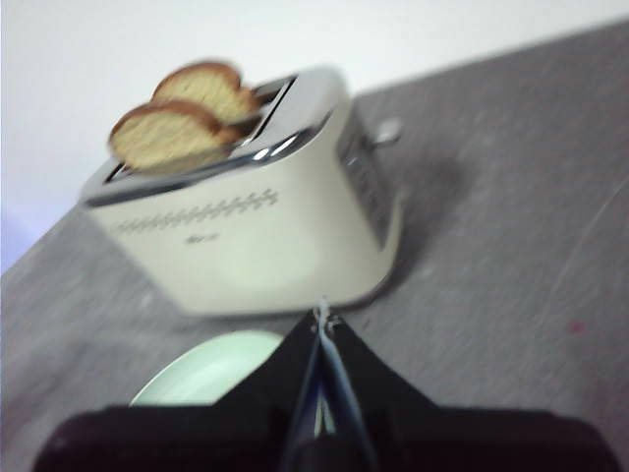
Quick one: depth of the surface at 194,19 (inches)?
29.3 inches
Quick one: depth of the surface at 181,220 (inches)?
13.9 inches
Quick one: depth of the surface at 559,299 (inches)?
12.9 inches
